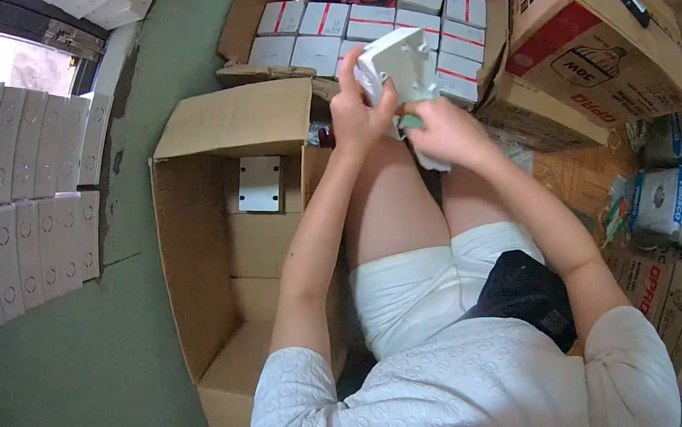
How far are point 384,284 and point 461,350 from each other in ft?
0.740

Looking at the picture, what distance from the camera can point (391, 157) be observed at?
0.464m

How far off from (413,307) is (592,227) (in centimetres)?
113.0

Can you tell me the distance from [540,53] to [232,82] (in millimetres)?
675

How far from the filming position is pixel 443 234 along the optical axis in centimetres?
50.0

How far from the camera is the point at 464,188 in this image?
495 millimetres

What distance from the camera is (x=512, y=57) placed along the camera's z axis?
49.1 centimetres

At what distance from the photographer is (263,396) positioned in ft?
0.765

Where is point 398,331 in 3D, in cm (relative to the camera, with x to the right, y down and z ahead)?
(8.7, 18.0, 41.2)

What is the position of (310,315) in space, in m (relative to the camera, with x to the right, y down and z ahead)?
(-0.040, 0.128, 0.348)

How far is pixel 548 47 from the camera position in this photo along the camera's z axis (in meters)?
0.423

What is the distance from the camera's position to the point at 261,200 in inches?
27.23

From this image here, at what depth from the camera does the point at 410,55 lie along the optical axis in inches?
15.06

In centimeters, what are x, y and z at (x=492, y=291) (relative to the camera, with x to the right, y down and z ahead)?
(20.9, 10.5, 34.9)

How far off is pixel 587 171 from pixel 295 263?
1.258 meters

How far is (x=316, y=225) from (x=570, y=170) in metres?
1.122

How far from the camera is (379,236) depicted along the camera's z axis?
463 mm

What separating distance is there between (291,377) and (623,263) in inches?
62.15
